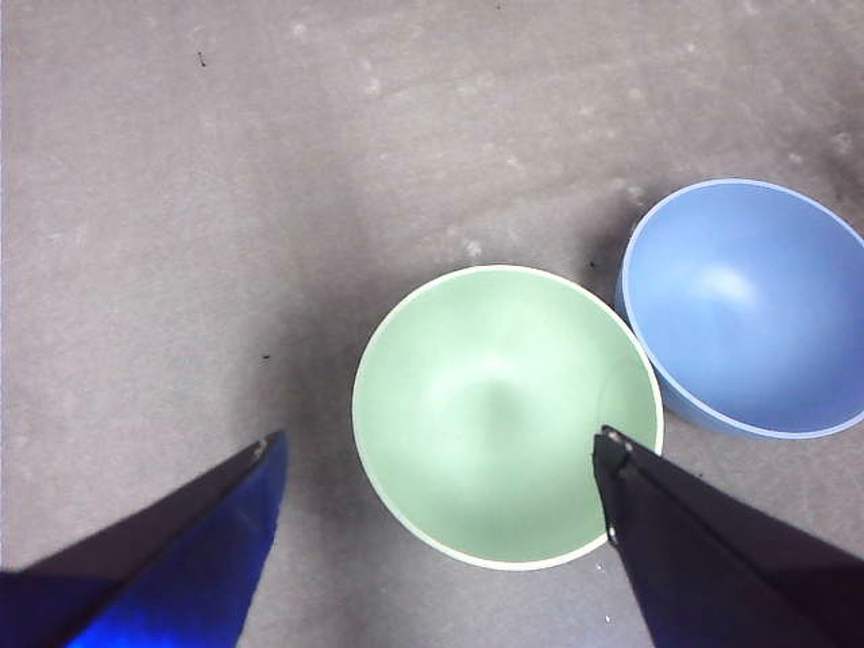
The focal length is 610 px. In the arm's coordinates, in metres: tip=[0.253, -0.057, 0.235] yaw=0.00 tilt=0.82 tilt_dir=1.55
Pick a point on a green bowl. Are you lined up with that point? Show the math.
Green bowl: at (506, 412)
Where the gripper would land if lowered straight down: (436, 541)
Error right in the picture ≈ 0.042 m
Error up in the picture ≈ 0.080 m
Picture right, in the arm's axes = (cos(yaw), sin(yaw)) = (cos(0.00), sin(0.00)) = (1.000, 0.000)
Picture up, in the arm's axes = (-sin(yaw), cos(yaw)) = (0.000, 1.000)
Move = error right × picture right + error up × picture up = 0.042 × (1.000, 0.000) + 0.080 × (0.000, 1.000) = (0.042, 0.080) m
Goal = tip + move = (0.253, -0.057) + (0.042, 0.080) = (0.295, 0.023) m
Length of the move = √(0.042² + 0.080²) = 0.090 m
Lined up (within 0.02 m)? 0.090 ≥ 0.02, so no
